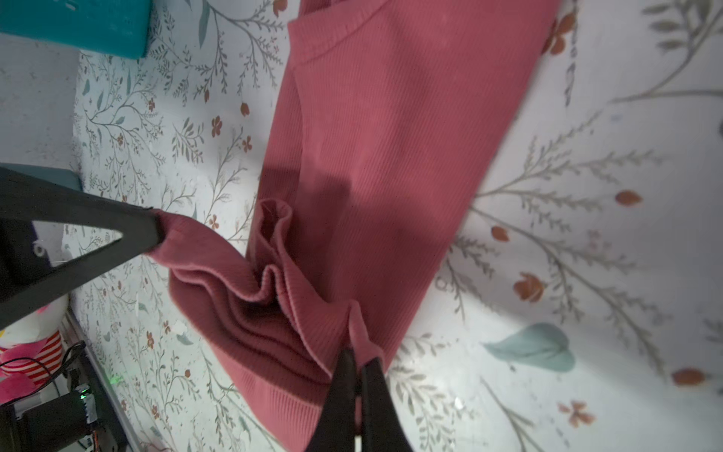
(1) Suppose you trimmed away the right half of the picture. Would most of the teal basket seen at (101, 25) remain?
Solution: Yes.
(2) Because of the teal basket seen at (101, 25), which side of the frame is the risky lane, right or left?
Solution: Left.
